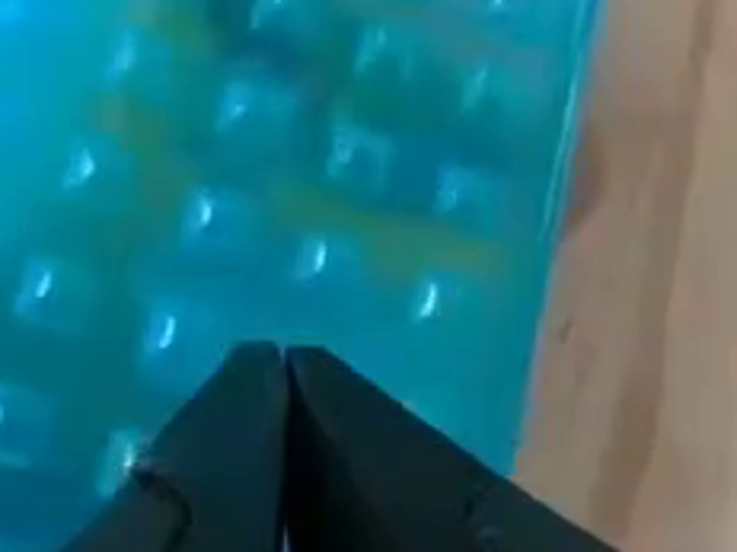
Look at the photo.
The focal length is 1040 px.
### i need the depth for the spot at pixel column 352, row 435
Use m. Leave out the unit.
0.084

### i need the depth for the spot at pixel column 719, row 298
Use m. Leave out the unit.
0.240

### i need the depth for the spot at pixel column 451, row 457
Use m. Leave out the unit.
0.081

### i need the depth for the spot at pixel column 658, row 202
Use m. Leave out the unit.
0.239

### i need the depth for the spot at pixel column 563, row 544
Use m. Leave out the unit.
0.069

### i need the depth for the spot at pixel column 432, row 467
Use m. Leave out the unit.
0.079

